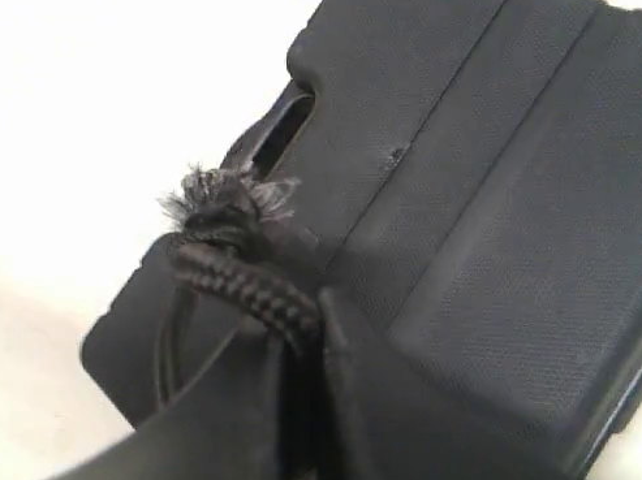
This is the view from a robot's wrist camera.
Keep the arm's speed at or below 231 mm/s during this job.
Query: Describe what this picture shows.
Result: A dark, textured case lies on a pale surface, with a knotted, frayed braided cord in front of it.
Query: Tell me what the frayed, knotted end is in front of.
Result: a black case
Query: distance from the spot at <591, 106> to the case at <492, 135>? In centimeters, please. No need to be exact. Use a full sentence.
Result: The spot at <591, 106> and the case at <492, 135> are 4 centimetres apart.
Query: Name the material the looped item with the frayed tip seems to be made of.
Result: braided fabric fibres
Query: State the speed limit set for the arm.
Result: The arm's speed limit is 231 mm/s.
